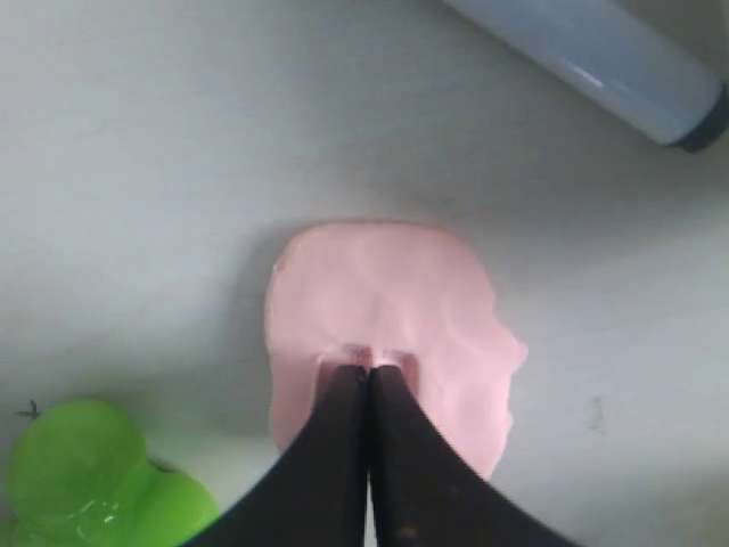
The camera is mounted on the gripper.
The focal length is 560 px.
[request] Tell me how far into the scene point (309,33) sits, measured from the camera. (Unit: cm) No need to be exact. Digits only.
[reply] 12
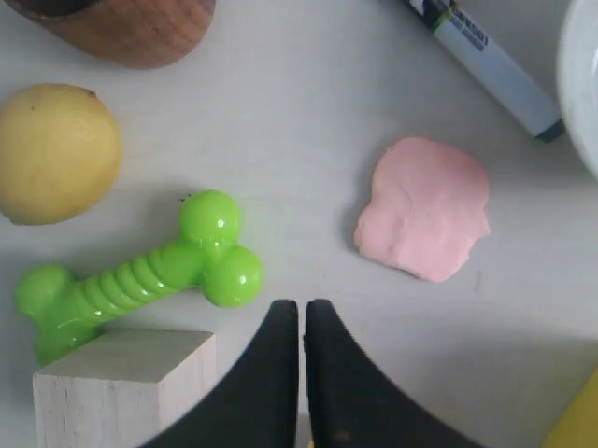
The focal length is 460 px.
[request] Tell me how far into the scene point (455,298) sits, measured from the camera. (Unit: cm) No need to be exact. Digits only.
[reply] 22
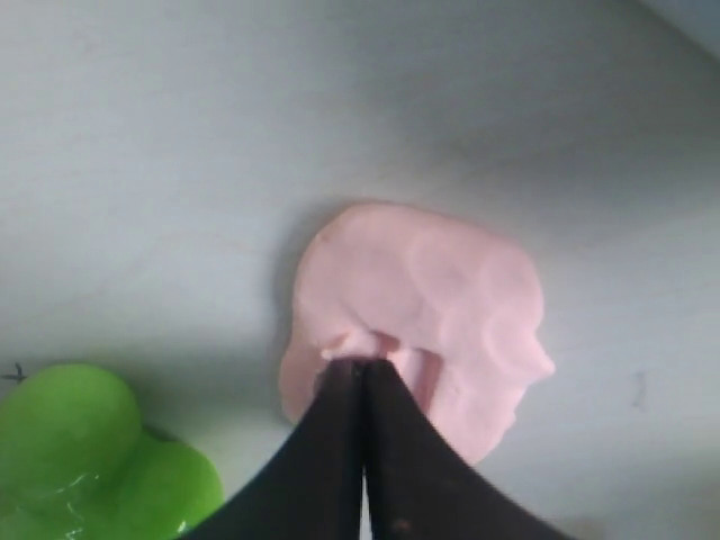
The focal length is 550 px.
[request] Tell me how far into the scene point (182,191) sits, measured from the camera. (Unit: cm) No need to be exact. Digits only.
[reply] 12
